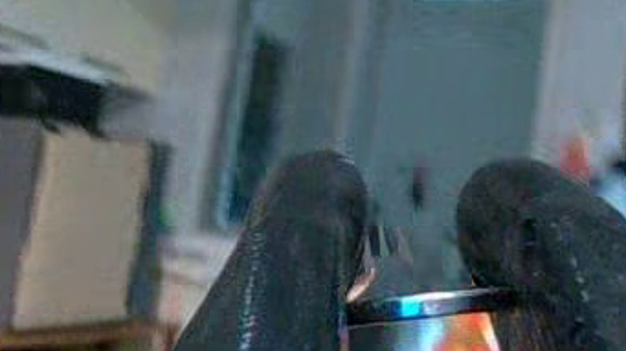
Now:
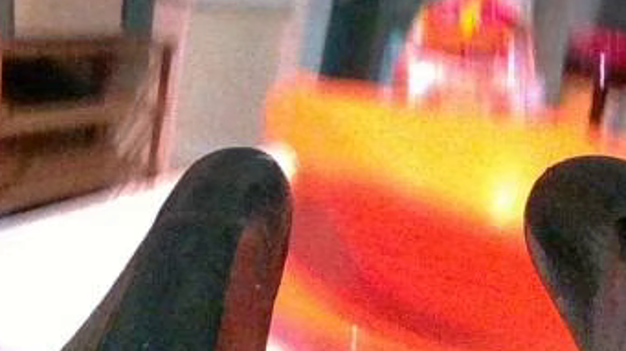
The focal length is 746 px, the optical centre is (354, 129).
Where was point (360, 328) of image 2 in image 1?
out of view
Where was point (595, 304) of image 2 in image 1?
on the gripper
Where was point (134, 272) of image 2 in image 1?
on the gripper
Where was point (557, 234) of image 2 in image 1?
on the gripper
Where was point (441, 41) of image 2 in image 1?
out of view
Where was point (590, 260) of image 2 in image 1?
on the gripper
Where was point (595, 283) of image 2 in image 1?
on the gripper
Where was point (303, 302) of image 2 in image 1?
out of view
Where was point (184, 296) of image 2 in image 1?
on the gripper
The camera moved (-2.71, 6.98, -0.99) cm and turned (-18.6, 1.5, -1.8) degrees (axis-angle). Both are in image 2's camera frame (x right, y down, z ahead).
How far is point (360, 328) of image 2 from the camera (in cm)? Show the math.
Same point in image 1: out of view, so can't triangulate
Depth by eye ≈ 22.7 cm
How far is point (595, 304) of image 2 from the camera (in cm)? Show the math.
Same point in image 1: it moves with the camera, so can't triangulate
Depth by eye ≈ 8.4 cm
